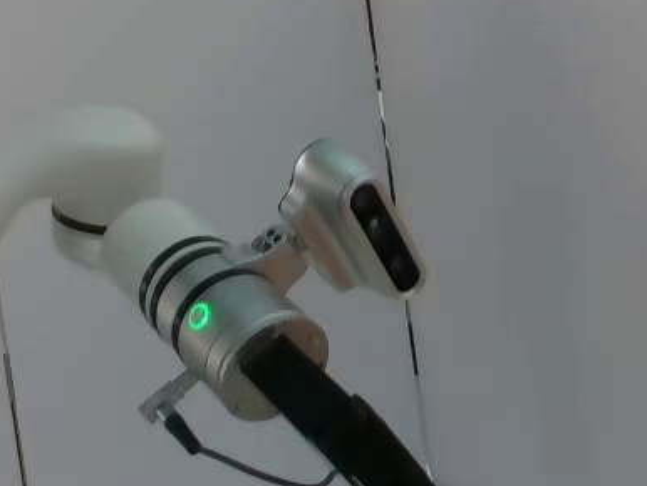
Q1. The spot at column 265, row 123 is further than the spot at column 619, row 243 by how much?
A: 0.249 m
B: 0.409 m
A1. A

Q2. Tell me the distance between the camera and the spot at column 391, row 104.
A: 0.616 m
B: 1.065 m
C: 0.357 m
A2. B

Q3. How far off is the spot at column 409, row 7 from whoever took this picture?
A: 1.014 m
B: 0.536 m
A3. A

Q4. Is the spot at column 161, row 31 more distant from the camera than 0.6 m?
A: Yes
B: No
A4. A

Q5. distance from the spot at column 180, row 200 to the spot at column 161, row 31?
A: 0.243 m
B: 0.161 m
A5. B

Q6. What depth does the camera see the spot at column 441, row 82 at?
A: 2.092 m
B: 0.978 m
C: 0.457 m
D: 4.474 m
A6. B

